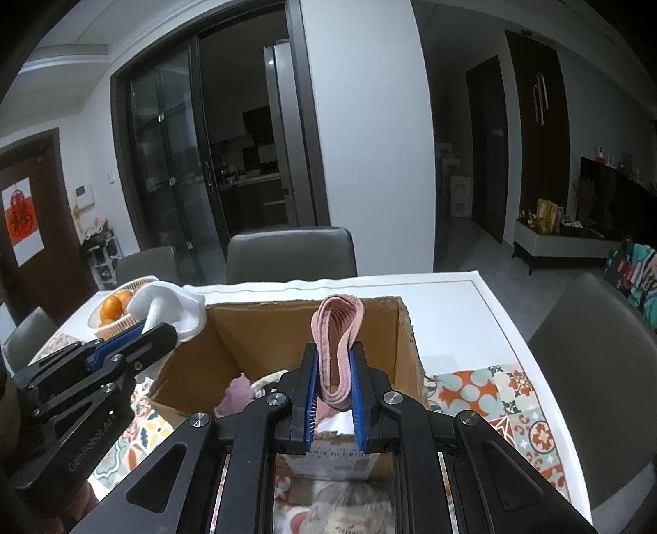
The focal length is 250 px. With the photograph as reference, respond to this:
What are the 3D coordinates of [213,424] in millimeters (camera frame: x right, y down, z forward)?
(-36, 43, 62)

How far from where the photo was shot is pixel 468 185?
286.0 cm

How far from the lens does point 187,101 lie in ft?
3.708

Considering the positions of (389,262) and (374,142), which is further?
(389,262)

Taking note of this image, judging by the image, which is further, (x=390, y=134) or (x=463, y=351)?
(x=390, y=134)

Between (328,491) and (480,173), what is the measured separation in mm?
3467

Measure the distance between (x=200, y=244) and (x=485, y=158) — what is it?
3164 mm

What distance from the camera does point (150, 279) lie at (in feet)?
1.966

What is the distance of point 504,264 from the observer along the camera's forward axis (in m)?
1.956

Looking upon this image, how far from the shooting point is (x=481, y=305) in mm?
448

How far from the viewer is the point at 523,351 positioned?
0.320m

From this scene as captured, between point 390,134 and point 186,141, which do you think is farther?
point 186,141

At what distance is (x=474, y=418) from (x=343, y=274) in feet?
1.831

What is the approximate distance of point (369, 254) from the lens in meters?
1.454

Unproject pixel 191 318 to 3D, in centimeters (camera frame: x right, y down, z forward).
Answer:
(-9.1, 2.3, 14.4)

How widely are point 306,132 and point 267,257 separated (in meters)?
0.864

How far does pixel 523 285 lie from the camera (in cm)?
164.2

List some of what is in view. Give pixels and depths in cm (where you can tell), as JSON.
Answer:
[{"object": "open cardboard box", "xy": [405, 349]}, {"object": "folded pink cloth", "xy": [338, 345]}, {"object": "white cloth", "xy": [175, 306], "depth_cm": 14.2}]
